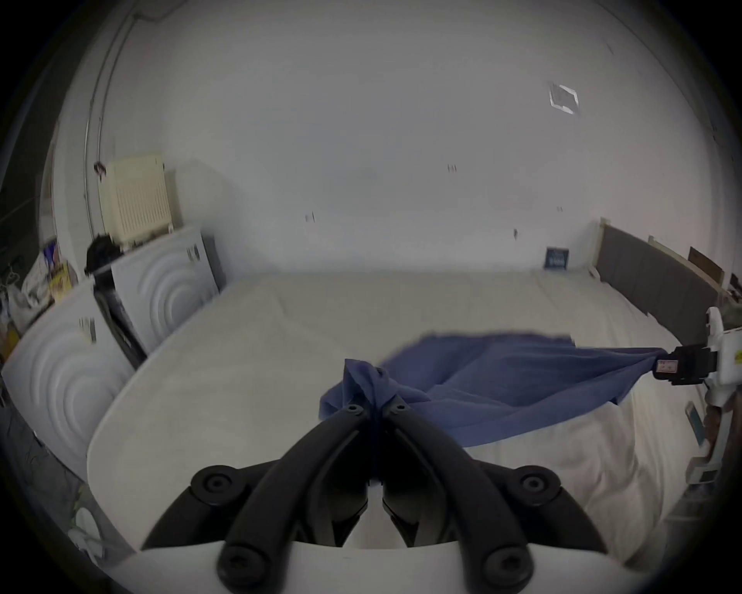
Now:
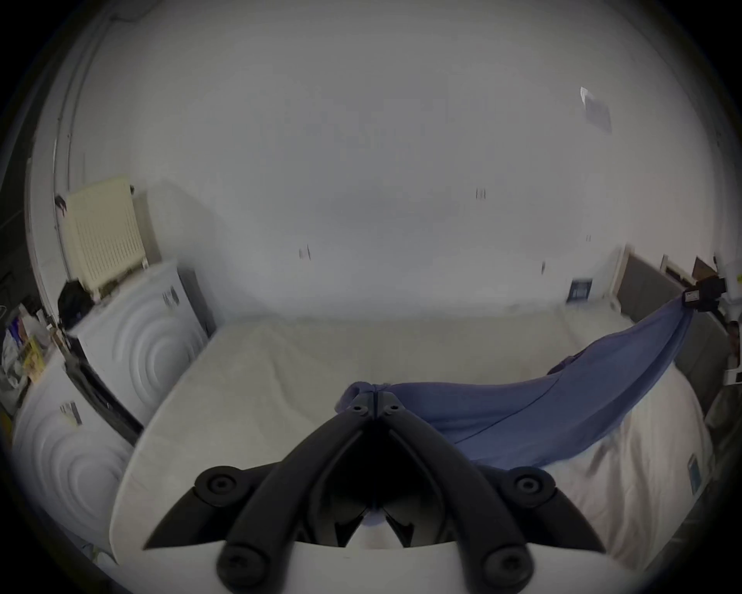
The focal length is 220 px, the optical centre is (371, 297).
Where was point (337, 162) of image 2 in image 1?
[339, 142]
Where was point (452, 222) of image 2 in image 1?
[432, 190]
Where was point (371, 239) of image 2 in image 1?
[365, 204]
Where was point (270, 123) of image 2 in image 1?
[286, 111]
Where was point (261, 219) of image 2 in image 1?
[275, 188]
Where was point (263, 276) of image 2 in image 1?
[272, 237]
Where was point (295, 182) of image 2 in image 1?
[305, 158]
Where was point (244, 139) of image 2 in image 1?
[264, 123]
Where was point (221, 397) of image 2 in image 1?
[230, 321]
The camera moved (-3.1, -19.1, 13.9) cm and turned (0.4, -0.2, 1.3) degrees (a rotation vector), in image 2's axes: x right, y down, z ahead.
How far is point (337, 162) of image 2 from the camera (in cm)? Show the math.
In image 1: (339, 142)
Lens distortion: too large to triangulate
Estimated depth ≈ 64.5 cm
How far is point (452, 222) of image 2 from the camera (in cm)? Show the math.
In image 1: (432, 190)
Lens distortion: too large to triangulate
Estimated depth ≈ 71.4 cm
